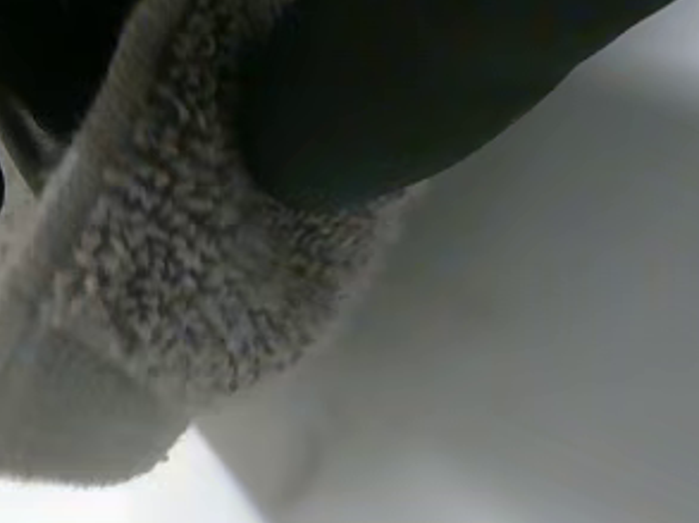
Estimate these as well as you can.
Prompt: If I'm looking through this camera, how far away is point column 480, row 402 (metres)? Answer in JSON.
Response: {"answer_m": 0.176}

Prompt: Please report the distance between the lens and point column 583, row 144. (Unit: metres) Answer in JSON.
Response: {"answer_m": 0.180}

Prompt: What's the distance between point column 480, row 402 and point column 597, row 311 (metres)? Answer in JSON.
Response: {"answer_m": 0.026}

Prompt: Report the depth value at point column 597, row 311. (Unit: metres) Answer in JSON.
Response: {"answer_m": 0.167}

Prompt: Could you figure out which of point column 234, row 452 and point column 557, row 118 is farther away? Answer in JSON.
Response: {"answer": "point column 234, row 452"}

Prompt: Tell me the distance between point column 561, row 385 and point column 542, row 275. (Unit: metres) Answer in JSON.
Response: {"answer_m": 0.021}

